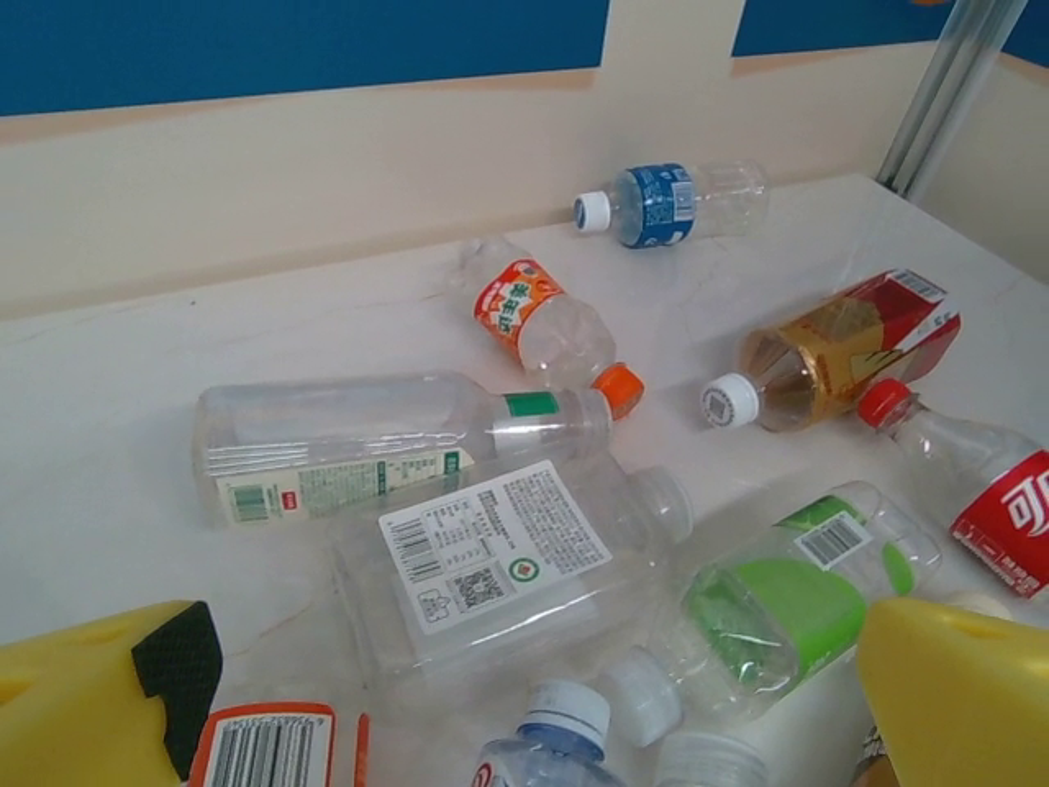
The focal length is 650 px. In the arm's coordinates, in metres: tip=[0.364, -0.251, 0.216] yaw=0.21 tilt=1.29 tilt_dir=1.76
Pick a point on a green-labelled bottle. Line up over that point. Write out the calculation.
Green-labelled bottle: at (771, 615)
Spot straight below the gripper: below the image
Error right in the image ≈ 0.106 m
Error up in the image ≈ 0.083 m
Image right, in the arm's axes = (cos(yaw), sin(yaw)) = (cos(0.21), sin(0.21)) = (0.978, 0.208)
Image up, in the arm's axes = (-sin(yaw), cos(yaw)) = (-0.208, 0.978)
Move = error right × image right + error up × image up = 0.106 × (0.978, 0.208) + 0.083 × (-0.208, 0.978) = (0.086, 0.103) m
Target = tip + move = (0.364, -0.251) + (0.086, 0.103) = (0.450, -0.148) m
Distance to move = √(0.086² + 0.103²) = 0.134 m
Already lined up (within 0.02 m)? 0.134 ≥ 0.02, so no
